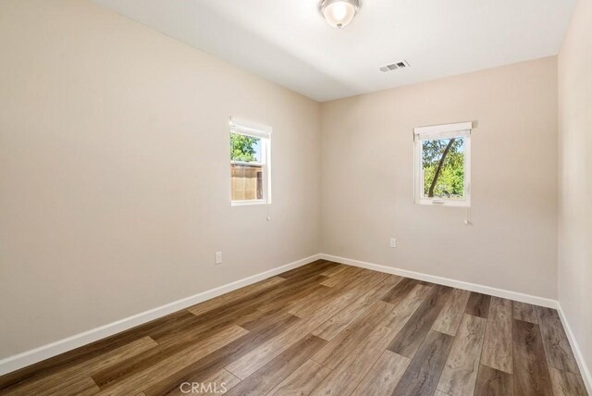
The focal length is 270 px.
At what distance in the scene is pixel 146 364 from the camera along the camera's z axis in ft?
6.03

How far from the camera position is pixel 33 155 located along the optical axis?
182cm

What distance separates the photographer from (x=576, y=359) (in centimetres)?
187

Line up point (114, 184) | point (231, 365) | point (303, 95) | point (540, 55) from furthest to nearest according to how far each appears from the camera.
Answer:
point (303, 95), point (540, 55), point (114, 184), point (231, 365)

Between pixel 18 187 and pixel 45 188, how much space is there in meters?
0.13

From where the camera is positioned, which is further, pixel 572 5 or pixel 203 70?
pixel 203 70

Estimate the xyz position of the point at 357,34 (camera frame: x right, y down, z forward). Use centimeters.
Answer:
(55, -146, 241)

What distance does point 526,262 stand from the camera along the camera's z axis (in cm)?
284

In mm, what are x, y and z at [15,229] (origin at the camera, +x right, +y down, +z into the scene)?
(-1825, 207, 1759)

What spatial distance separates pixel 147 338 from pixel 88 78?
205 centimetres

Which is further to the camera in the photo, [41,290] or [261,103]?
[261,103]

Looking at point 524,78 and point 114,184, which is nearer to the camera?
point 114,184

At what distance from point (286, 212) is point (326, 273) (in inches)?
40.2

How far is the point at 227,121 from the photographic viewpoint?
302 centimetres

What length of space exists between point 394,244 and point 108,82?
142 inches

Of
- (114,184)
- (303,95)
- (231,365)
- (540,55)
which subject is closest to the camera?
(231,365)

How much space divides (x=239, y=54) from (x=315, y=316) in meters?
2.72

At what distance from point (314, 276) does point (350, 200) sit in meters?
1.27

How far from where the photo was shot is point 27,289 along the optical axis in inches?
71.3

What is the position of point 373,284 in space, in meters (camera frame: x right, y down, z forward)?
(0.95, 1.07, 3.34)

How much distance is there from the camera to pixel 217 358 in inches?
74.9

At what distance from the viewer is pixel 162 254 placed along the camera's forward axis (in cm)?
249

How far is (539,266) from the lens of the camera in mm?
2777
